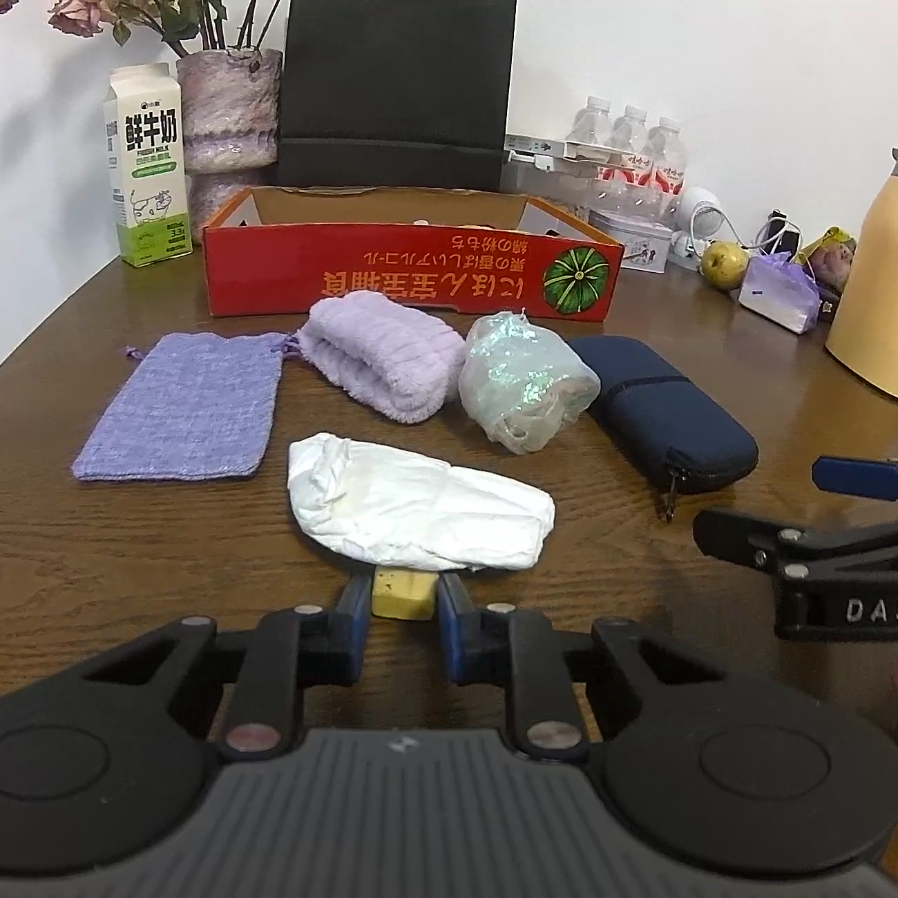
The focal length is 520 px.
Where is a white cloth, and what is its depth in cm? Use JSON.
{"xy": [375, 503], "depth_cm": 18.2}
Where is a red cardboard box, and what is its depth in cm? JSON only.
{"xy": [279, 247], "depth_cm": 33.1}
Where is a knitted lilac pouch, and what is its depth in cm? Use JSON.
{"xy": [191, 413], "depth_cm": 25.3}
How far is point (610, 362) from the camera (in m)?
0.28
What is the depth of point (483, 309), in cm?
38.4
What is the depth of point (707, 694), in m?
0.06
